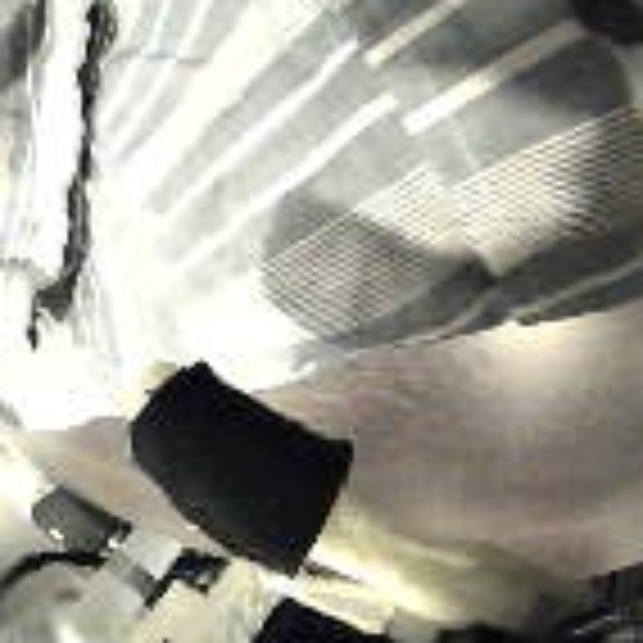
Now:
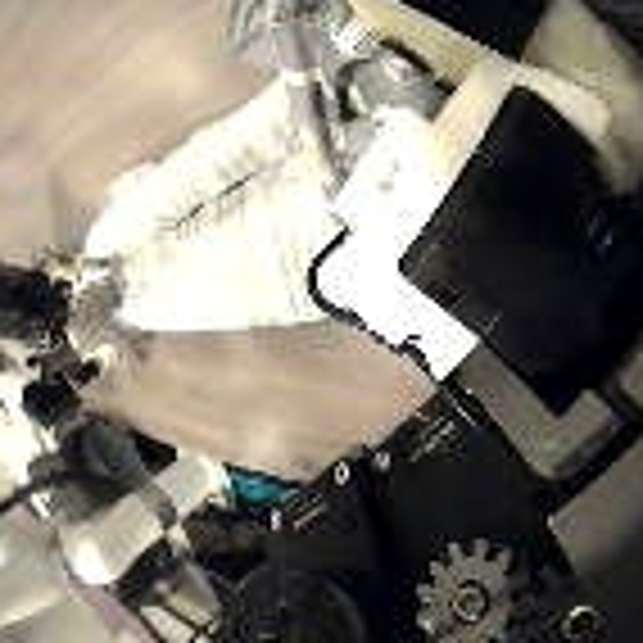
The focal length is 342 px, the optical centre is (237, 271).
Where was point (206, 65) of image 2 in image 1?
out of view
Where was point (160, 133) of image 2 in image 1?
out of view
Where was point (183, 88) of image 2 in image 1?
out of view
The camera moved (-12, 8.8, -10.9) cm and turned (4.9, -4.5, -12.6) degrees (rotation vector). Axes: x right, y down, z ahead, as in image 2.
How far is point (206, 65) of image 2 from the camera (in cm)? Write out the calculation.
Same point in image 1: out of view, so can't triangulate
Depth ≈ 33.4 cm
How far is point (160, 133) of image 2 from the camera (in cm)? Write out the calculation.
Same point in image 1: out of view, so can't triangulate
Depth ≈ 39.6 cm
